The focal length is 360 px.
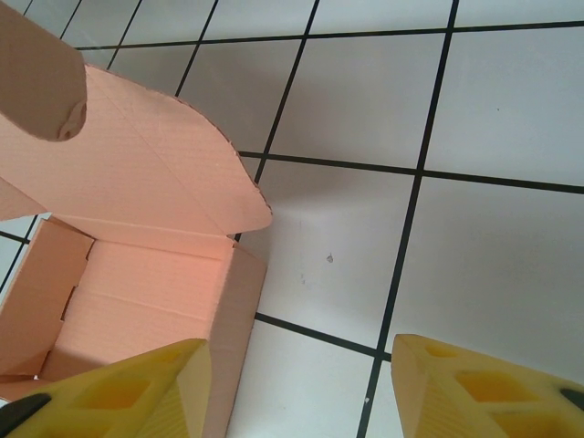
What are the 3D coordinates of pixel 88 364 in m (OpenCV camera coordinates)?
(-0.133, 0.093, 0.233)

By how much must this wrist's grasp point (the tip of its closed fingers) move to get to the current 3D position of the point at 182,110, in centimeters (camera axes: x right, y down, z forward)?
(-3.4, -6.7, 1.3)

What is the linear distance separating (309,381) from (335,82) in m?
0.187

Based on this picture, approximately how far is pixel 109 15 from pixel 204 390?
420mm

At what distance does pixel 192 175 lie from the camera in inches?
5.36

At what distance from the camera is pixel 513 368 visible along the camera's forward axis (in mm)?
70

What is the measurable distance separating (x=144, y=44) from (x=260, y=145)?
0.184m

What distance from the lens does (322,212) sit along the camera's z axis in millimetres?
214

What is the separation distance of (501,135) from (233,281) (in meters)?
0.162

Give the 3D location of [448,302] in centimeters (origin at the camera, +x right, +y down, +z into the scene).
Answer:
(7.6, 3.9, 17.5)

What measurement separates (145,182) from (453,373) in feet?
0.438

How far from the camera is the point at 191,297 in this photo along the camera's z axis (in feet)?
0.738

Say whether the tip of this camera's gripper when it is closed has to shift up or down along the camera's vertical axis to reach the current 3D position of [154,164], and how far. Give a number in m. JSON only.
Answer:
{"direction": "up", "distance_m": 0.056}

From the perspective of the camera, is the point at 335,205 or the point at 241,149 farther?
the point at 241,149

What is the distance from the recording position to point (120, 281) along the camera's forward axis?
0.814 feet

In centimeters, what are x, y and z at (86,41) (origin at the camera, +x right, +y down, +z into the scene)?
(-21.4, -18.9, 37.2)

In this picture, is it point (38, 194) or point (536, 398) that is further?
point (38, 194)

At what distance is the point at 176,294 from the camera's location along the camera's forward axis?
22.9cm

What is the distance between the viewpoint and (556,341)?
6.10 inches

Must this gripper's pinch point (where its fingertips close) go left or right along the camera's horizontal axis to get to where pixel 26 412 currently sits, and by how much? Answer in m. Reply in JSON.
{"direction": "left", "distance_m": 0.046}

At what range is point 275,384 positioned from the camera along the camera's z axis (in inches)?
7.49

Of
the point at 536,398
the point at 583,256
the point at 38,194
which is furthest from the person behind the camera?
the point at 38,194

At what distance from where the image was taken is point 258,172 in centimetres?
24.0

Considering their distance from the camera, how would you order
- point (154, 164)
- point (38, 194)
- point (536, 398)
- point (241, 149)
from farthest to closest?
point (241, 149), point (38, 194), point (154, 164), point (536, 398)

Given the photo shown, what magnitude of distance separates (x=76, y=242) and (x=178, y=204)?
140mm

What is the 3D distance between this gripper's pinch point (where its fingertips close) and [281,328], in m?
0.109
